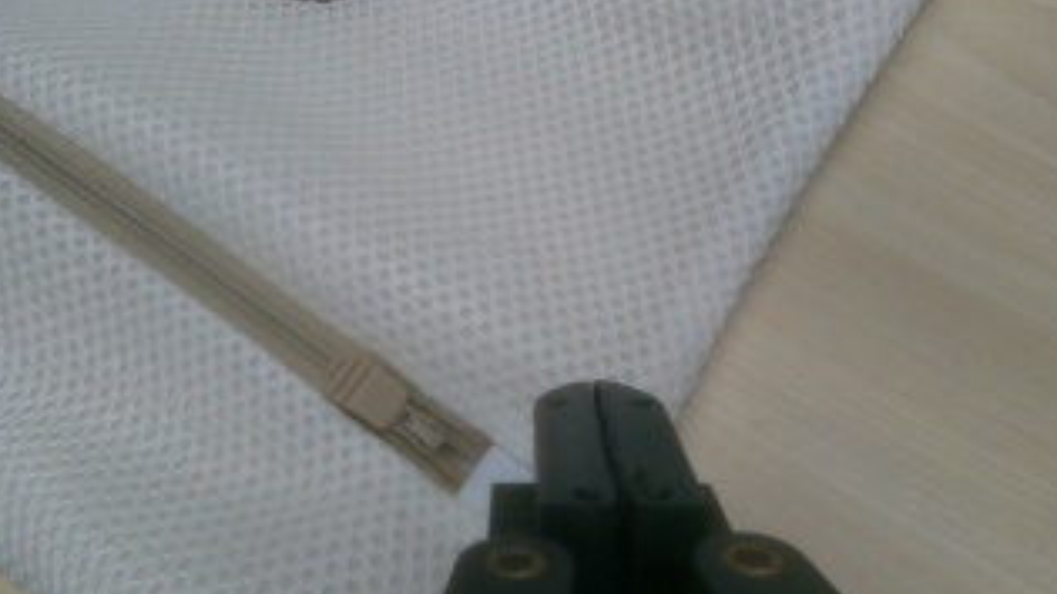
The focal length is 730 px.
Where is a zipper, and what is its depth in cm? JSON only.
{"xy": [434, 437], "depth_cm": 15.4}
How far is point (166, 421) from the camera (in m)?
0.162
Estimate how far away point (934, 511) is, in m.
0.143
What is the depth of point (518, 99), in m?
0.174
